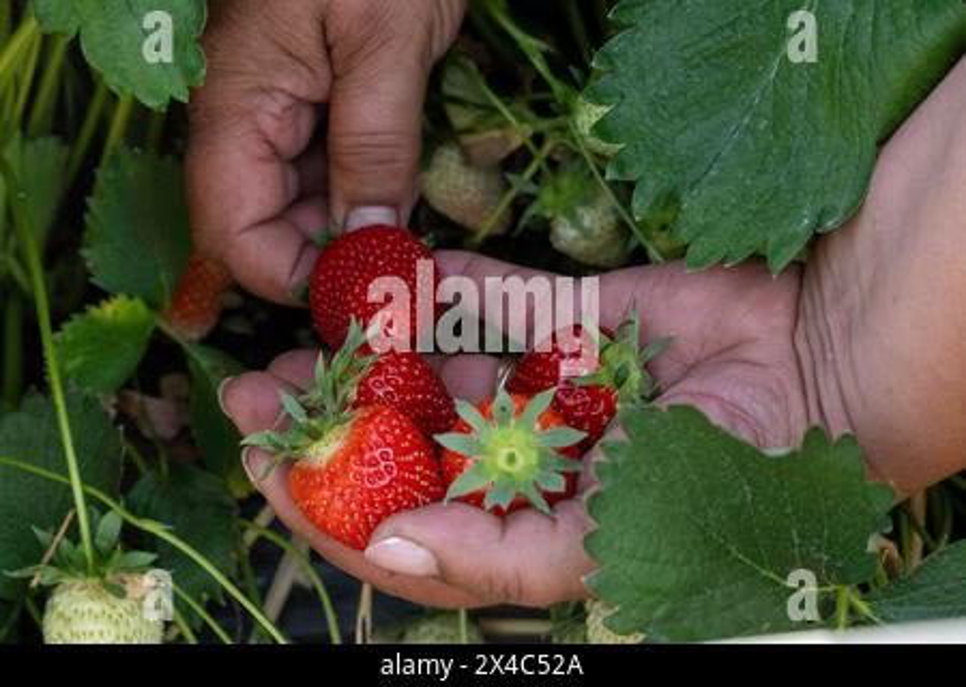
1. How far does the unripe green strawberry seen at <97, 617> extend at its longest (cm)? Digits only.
3.2
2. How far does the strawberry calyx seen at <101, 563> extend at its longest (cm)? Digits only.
4.0
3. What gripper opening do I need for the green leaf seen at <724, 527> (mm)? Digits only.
74
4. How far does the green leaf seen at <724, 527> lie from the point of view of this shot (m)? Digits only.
0.592
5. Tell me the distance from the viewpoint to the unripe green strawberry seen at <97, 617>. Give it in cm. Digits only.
65.1
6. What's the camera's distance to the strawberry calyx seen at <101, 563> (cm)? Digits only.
66.9
